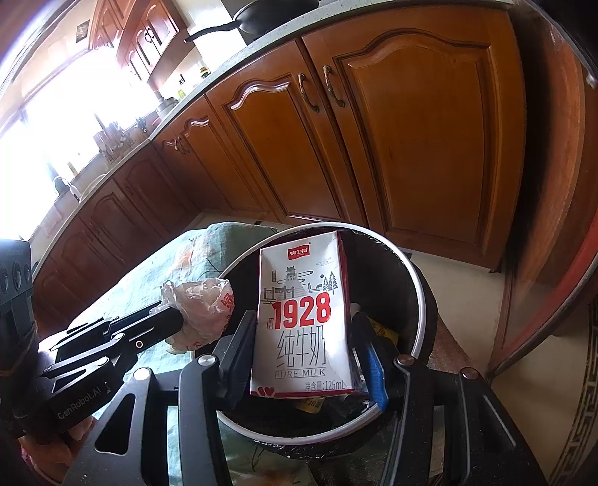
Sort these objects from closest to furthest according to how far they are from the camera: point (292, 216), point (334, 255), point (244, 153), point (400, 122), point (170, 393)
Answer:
point (170, 393) → point (334, 255) → point (400, 122) → point (244, 153) → point (292, 216)

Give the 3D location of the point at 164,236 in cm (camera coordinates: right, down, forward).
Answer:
(-91.0, -13.1, 129.4)

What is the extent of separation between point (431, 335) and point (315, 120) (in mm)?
553

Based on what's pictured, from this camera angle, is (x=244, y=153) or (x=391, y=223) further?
(x=244, y=153)

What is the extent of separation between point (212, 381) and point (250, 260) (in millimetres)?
173

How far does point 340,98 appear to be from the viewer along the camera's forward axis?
0.424m

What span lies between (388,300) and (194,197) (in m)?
1.429

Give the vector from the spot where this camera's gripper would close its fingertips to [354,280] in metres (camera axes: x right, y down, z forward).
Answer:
(0.051, -0.012, 0.104)

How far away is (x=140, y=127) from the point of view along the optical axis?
1.161 metres

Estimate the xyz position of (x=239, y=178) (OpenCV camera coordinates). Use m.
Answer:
(-0.274, -0.330, 0.903)

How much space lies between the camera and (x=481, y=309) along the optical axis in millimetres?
491

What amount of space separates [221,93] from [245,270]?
657 mm

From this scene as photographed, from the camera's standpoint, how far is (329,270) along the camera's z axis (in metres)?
0.114

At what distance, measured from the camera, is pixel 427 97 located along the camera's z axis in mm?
323

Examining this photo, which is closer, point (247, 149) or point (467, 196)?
point (467, 196)

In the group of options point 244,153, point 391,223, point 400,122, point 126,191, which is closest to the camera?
point 400,122

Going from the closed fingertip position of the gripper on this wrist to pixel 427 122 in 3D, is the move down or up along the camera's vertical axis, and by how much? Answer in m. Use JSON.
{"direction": "up", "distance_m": 0.313}

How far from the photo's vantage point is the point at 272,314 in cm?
11.1

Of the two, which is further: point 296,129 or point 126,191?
point 126,191

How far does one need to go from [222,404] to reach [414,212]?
2.068 feet

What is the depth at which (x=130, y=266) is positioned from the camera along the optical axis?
1.161 m

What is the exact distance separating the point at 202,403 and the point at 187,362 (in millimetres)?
178

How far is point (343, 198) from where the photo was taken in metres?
0.685

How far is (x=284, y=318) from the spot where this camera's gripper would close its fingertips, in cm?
2.5

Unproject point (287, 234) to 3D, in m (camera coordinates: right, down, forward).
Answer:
(-0.016, -0.022, 0.225)

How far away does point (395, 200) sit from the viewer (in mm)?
581

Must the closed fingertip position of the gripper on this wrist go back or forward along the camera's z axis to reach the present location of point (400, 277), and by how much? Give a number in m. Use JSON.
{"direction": "forward", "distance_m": 0.042}
